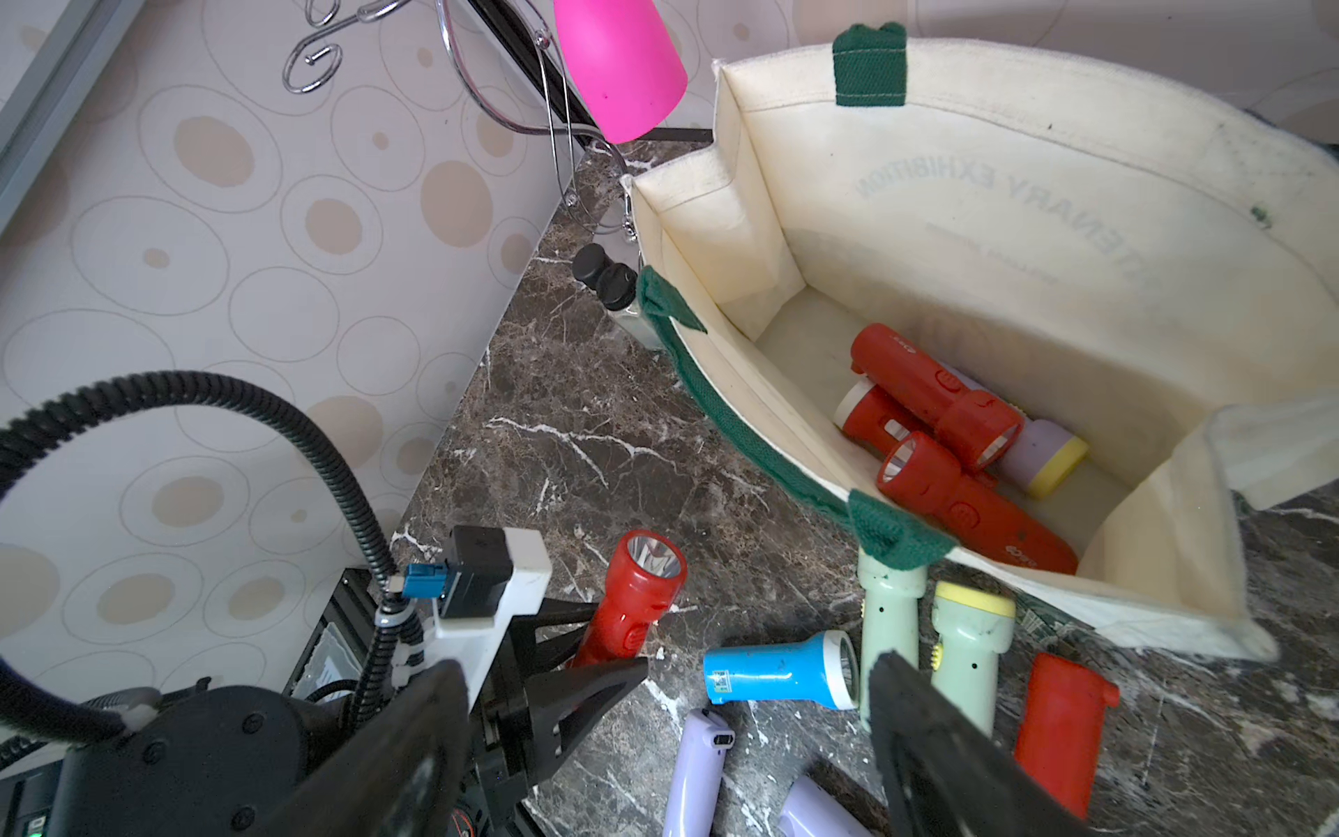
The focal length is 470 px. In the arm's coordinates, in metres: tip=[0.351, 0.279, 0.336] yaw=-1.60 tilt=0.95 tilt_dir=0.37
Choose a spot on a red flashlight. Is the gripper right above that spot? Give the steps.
Red flashlight: at (648, 568)
Where the gripper would land: (868, 640)
Gap right in the image: about -0.092 m
Gap up in the image: about 0.037 m
Image right, in the arm's axes = (cos(yaw), sin(yaw)) = (cos(-1.60), sin(-1.60)) = (-0.029, -1.000)
Image up, in the arm's axes = (-sin(yaw), cos(yaw)) = (1.000, -0.029)
Move = gap right * image right + gap up * image up = -0.092 * (-0.029, -1.000) + 0.037 * (1.000, -0.029) = (0.040, 0.091) m
Target = tip + move = (0.351, 0.279) + (0.040, 0.091) = (0.391, 0.370) m
Distance to move = sqrt(0.040^2 + 0.091^2) = 0.099 m
Lined up (within 0.02 m)? 0.099 >= 0.02, so no
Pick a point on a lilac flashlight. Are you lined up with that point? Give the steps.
Lilac flashlight: at (704, 742)
Where the gripper would land: (868, 640)
Gap right in the image: about -0.125 m
Gap up in the image: about -0.070 m
Image right, in the arm's axes = (cos(yaw), sin(yaw)) = (cos(-1.60), sin(-1.60)) = (-0.029, -1.000)
Image up, in the arm's axes = (-sin(yaw), cos(yaw)) = (1.000, -0.029)
Move = gap right * image right + gap up * image up = -0.125 * (-0.029, -1.000) + (-0.070) * (1.000, -0.029) = (-0.066, 0.127) m
Target = tip + move = (0.351, 0.279) + (-0.066, 0.127) = (0.285, 0.406) m
Distance to move = sqrt((-0.066)^2 + 0.127^2) = 0.143 m
Lined up (within 0.02 m)? 0.143 >= 0.02, so no
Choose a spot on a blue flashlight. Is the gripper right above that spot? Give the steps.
Blue flashlight: at (811, 669)
Where the gripper would land: (868, 640)
Gap right in the image: about -0.036 m
Gap up in the image: about -0.018 m
Image right, in the arm's axes = (cos(yaw), sin(yaw)) = (cos(-1.60), sin(-1.60)) = (-0.029, -1.000)
Image up, in the arm's axes = (-sin(yaw), cos(yaw)) = (1.000, -0.029)
Move = gap right * image right + gap up * image up = -0.036 * (-0.029, -1.000) + (-0.018) * (1.000, -0.029) = (-0.017, 0.037) m
Target = tip + move = (0.351, 0.279) + (-0.017, 0.037) = (0.334, 0.316) m
Distance to move = sqrt((-0.017)^2 + 0.037^2) = 0.041 m
Lined up (within 0.02 m)? 0.041 >= 0.02, so no
